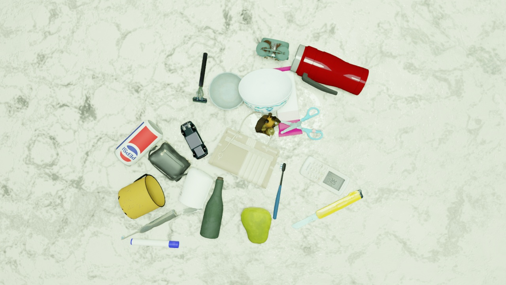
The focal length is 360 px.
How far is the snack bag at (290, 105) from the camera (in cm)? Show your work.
Opposite edges: (284, 71), (291, 135)
True size parallel to the image plane ~ 18.4 cm
Apparent size = sqrt((291 - 284)**2 + (135 - 71)**2) = 64 px
Distance from the camera = focal length * true size / apparent size = 360 * 18.4 / 64 = 103.5 cm
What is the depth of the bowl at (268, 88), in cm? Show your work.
Opposite edges: (238, 90), (292, 90)
True size parallel to the image plane ~ 14.7 cm
Apparent size = 292 - 238 = 54 px
Distance from the camera = focal length * true size / apparent size = 360 * 14.7 / 54 = 98.0 cm
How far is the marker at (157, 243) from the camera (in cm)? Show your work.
Opposite edges: (129, 242), (179, 244)
True size parallel to the image plane ~ 14.6 cm
Apparent size = sqrt((179 - 129)**2 + (244 - 242)**2) = 50 px
Distance from the camera = focal length * true size / apparent size = 360 * 14.6 / 50 = 105.1 cm
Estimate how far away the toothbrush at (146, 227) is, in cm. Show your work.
Opposite edges: (121, 239), (175, 211)
True size parallel to the image plane ~ 18.0 cm
Apparent size = sqrt((175 - 121)**2 + (239 - 211)**2) = 61 px
Distance from the camera = focal length * true size / apparent size = 360 * 18.0 / 61 = 106.2 cm
